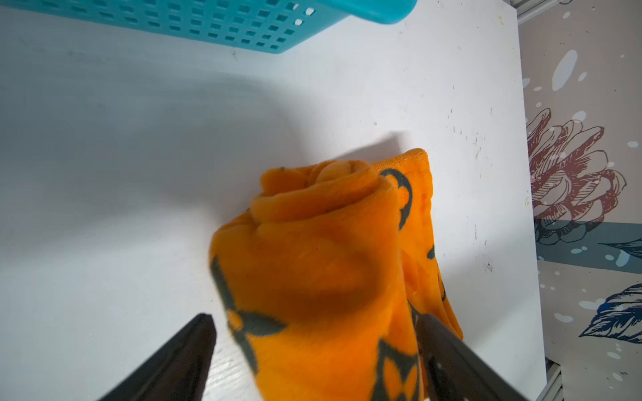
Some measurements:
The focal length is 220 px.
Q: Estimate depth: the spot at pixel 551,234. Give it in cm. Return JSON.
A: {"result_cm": 48.2}
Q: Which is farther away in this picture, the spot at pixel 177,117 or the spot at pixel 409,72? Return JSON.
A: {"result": "spot at pixel 409,72"}
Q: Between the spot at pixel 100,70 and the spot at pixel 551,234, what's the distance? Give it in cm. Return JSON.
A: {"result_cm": 73.5}
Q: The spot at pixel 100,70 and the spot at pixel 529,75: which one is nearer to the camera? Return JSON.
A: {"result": "spot at pixel 100,70"}
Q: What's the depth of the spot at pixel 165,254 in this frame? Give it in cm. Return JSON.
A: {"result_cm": 14.6}
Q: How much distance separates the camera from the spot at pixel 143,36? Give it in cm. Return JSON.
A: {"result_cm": 14.2}
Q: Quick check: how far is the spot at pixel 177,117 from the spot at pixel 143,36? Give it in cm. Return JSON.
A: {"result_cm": 4.9}
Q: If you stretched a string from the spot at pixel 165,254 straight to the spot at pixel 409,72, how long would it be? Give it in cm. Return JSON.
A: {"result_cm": 30.1}
